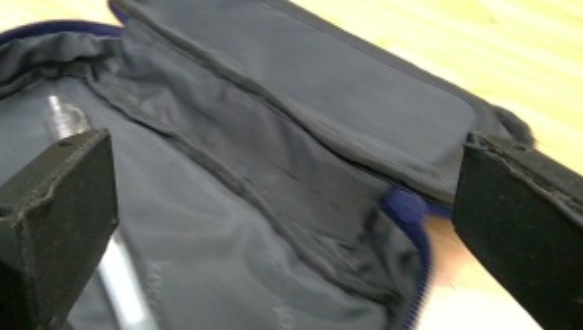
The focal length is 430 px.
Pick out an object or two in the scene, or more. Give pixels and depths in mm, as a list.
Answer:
- pen [130, 295]: 161 mm
- pencil case [248, 140]: 189 mm

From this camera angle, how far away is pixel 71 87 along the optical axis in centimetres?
21.3

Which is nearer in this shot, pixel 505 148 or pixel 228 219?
pixel 505 148

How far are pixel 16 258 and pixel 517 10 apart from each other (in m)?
0.31

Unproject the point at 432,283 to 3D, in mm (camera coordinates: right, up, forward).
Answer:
(56, -48, 181)

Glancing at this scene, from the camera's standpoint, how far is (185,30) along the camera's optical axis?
0.20m

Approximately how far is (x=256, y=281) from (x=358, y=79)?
4.06 inches

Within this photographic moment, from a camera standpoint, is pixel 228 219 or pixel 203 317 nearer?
pixel 203 317

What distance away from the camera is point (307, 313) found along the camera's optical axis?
0.558ft

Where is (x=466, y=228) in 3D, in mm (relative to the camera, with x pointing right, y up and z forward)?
(36, -13, 94)

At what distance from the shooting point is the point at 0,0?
257mm

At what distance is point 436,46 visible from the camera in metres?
0.26

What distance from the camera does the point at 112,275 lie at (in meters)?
0.17

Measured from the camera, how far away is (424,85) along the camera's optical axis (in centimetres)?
21.1

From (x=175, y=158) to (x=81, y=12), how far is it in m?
0.14

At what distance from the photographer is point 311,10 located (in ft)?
0.89

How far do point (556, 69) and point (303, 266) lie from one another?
192 mm

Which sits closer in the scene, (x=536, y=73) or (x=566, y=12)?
(x=536, y=73)
